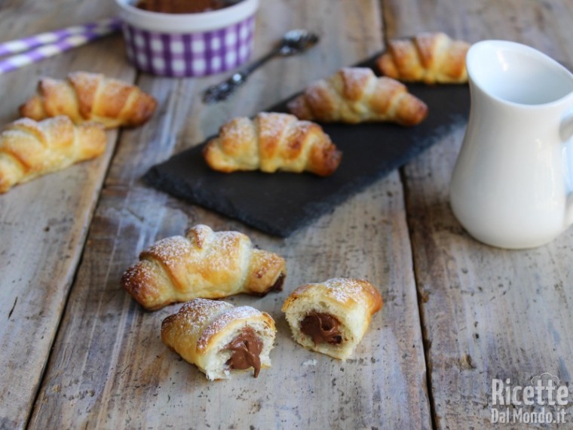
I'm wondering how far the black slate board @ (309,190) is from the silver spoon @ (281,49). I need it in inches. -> 6.8 inches.
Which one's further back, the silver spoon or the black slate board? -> The silver spoon.
